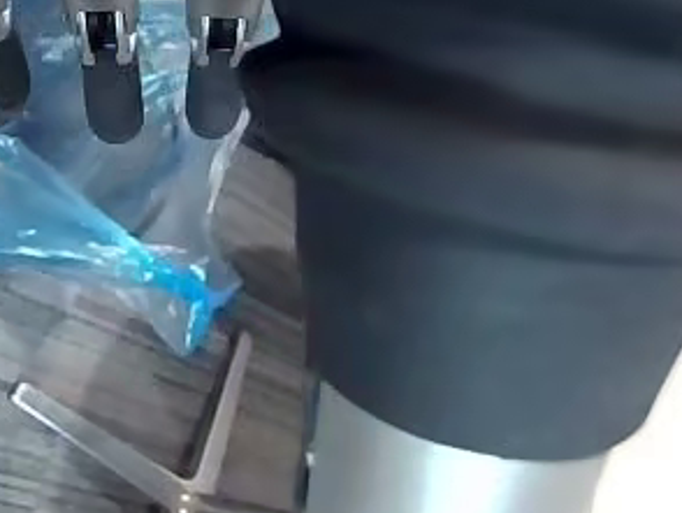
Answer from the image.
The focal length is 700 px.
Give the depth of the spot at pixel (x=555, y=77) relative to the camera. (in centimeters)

It's 5.5 cm away.

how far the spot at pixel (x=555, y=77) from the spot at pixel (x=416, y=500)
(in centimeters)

It's about 4.4 cm.

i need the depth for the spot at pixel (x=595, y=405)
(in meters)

0.069 m.

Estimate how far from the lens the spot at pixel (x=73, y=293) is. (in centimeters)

I'd estimate 68.2 cm.

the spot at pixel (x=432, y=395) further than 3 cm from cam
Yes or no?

Yes.

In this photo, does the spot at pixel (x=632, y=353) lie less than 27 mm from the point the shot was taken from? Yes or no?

No.

